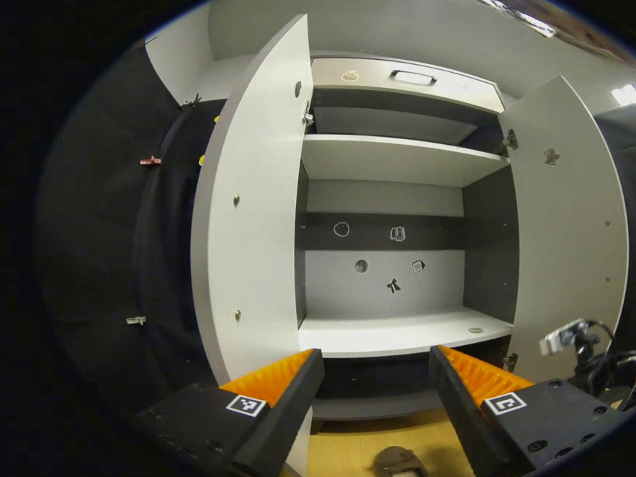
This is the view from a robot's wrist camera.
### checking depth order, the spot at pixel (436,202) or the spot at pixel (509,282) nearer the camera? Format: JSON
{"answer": "spot at pixel (509,282)"}

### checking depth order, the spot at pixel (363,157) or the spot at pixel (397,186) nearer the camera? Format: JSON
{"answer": "spot at pixel (363,157)"}

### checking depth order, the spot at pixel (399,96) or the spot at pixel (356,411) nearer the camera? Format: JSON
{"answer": "spot at pixel (356,411)"}

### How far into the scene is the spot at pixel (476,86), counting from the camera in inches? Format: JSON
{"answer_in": 15.2}

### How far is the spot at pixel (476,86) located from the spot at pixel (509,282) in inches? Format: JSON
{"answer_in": 24.5}

